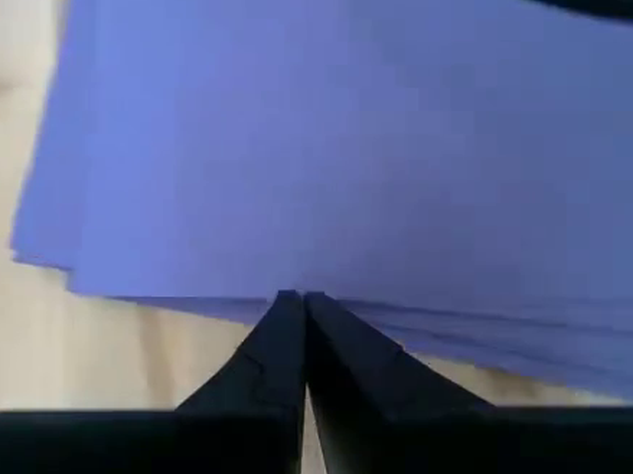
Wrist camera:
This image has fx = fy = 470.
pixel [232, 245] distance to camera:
13.1 centimetres
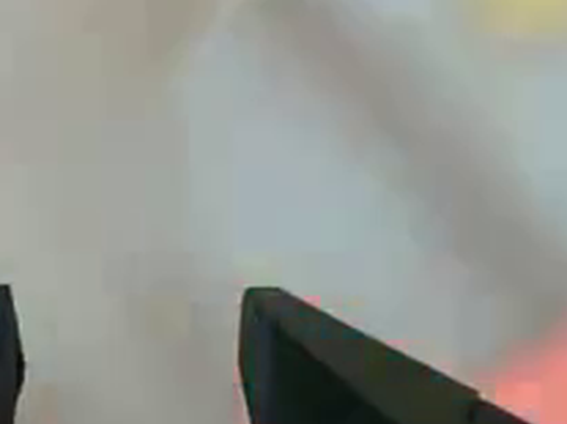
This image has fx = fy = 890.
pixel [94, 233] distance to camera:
19.8 centimetres
